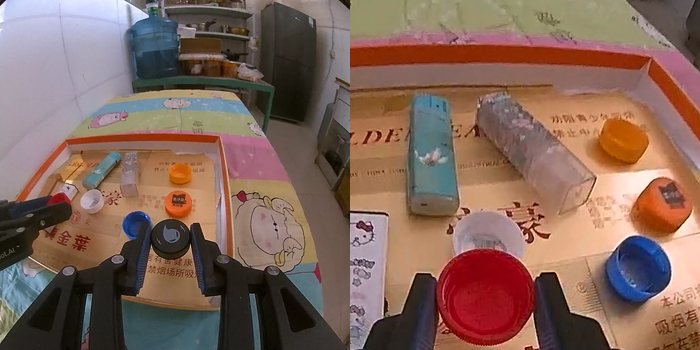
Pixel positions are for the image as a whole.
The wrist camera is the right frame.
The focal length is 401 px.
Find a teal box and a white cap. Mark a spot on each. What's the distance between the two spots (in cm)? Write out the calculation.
Teal box: at (431, 163), depth ≈ 18.6 cm
White cap: at (488, 235), depth ≈ 17.0 cm
Offset in the image plane ≈ 4.1 cm
Depth offset = 18.6 - 17.0 = 1.6 cm
Total distance = √(offset in the image plane² + depth offset²) = √(4.1² + 1.6²) = 4.4 cm
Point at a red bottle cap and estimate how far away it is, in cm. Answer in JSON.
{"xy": [486, 298], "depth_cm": 12.1}
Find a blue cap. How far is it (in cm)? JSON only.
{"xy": [639, 269], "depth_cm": 17.6}
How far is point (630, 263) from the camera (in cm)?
17.8
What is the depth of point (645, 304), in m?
0.173
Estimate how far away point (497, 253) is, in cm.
12.4
